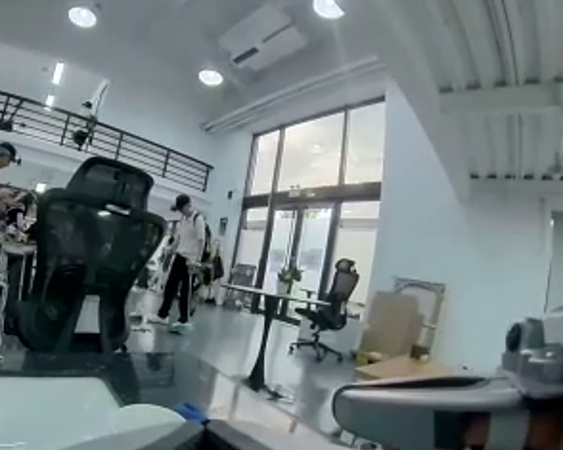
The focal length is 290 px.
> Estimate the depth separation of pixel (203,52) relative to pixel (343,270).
Around 2.08 m
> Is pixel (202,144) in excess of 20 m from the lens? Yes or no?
No
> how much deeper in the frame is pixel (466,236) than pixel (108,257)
Around 2.80 m
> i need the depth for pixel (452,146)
Around 2.73 m
